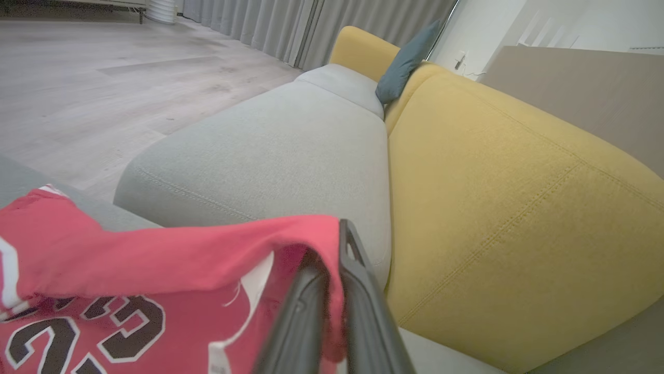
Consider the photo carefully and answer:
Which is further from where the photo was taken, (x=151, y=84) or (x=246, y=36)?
(x=246, y=36)

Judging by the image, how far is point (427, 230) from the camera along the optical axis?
49.4 centimetres

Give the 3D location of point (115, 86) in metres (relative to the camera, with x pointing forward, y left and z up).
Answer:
(1.293, 1.128, 0.634)

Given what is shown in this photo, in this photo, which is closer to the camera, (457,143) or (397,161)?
(457,143)

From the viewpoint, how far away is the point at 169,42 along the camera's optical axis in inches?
85.70

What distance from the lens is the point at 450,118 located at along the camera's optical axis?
661 mm

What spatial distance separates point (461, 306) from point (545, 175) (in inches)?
9.10

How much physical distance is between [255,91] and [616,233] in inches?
85.72

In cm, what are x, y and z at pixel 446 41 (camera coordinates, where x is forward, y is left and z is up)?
(249.6, -114.4, 165.7)

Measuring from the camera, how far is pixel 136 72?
4.898 feet

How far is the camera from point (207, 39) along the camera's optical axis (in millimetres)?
2757

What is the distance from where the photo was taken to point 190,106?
1.426 meters

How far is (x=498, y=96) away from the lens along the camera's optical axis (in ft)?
2.042

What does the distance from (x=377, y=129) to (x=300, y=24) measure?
8.898ft

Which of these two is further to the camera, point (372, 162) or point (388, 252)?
point (372, 162)

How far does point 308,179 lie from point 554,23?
5.036 ft

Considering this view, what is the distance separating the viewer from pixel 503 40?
1282mm
